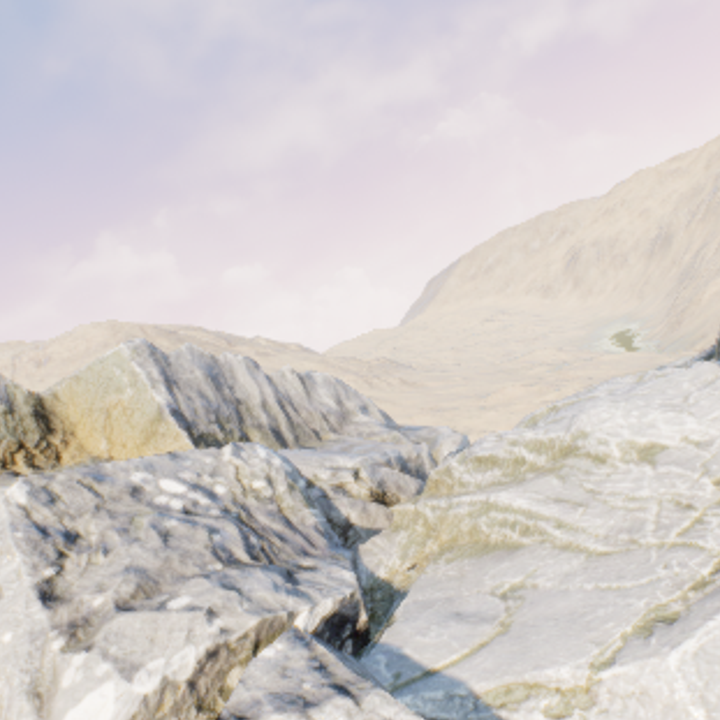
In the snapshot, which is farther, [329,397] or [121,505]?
[329,397]

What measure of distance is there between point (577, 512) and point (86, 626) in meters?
7.15

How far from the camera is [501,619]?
31.9 ft

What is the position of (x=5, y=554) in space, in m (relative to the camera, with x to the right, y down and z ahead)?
(-4.41, 2.47, 9.50)

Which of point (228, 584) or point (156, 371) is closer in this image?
point (228, 584)

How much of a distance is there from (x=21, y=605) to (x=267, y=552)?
417 centimetres

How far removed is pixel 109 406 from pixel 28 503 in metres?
9.74

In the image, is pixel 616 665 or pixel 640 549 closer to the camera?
pixel 616 665

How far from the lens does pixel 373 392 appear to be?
6473cm

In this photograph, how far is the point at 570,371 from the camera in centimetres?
6334

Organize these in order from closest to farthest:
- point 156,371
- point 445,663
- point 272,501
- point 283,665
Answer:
point 283,665, point 445,663, point 272,501, point 156,371

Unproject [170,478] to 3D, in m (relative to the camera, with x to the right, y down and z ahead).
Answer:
(-3.35, 2.15, 13.39)

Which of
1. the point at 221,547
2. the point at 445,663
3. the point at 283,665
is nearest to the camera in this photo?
the point at 283,665

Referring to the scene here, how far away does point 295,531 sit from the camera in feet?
45.4

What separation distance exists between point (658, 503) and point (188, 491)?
7.78m

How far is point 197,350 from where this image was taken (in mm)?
22596

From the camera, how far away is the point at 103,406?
20.2 metres

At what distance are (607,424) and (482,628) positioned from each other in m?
4.75

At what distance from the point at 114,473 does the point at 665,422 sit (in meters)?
9.20

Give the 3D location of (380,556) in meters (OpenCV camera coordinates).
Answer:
(0.46, 4.09, 15.17)

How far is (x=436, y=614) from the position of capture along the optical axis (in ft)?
35.7

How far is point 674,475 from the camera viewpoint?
10.6m

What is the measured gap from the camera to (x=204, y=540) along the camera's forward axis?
11.1 meters
